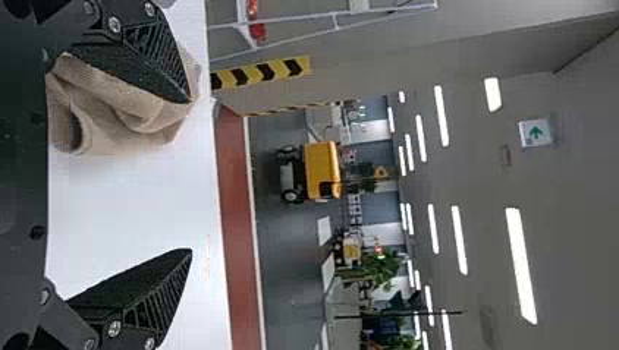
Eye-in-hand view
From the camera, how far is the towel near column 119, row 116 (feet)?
1.1 feet
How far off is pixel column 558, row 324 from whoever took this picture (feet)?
9.6 feet
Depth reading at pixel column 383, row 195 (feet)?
35.5 feet
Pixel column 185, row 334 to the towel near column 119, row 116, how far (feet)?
1.0 feet
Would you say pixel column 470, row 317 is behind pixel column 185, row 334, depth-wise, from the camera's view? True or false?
true
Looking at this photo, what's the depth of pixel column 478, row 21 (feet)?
6.2 feet
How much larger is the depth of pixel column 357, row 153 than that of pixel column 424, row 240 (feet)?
4.9 feet
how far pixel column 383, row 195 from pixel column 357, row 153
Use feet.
5.6 feet
